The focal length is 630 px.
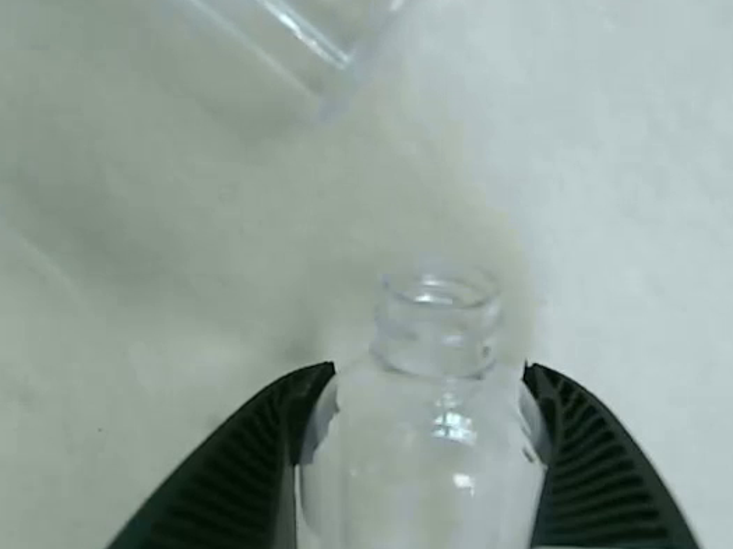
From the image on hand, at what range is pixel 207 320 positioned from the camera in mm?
125

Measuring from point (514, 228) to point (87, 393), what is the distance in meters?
0.09

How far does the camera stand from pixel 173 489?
0.09 metres

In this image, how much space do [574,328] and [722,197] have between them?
0.115 feet

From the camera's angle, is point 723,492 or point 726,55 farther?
point 723,492

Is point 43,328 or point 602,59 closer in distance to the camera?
point 602,59

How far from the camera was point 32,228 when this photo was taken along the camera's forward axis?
12.1 cm

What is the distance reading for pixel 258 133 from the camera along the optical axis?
0.364 ft

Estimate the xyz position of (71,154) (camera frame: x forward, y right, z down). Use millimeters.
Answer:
(115, -51, -21)

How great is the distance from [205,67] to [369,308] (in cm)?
5.1

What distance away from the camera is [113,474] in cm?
14.1

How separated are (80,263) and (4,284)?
0.02 metres

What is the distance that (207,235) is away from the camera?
0.12m

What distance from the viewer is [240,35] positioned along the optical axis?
10.5 centimetres

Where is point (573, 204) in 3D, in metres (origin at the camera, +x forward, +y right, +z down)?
(0.111, 0.037, -0.013)

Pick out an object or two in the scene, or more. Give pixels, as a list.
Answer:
- open-necked clear bottle (433, 437)

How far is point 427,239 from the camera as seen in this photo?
116mm
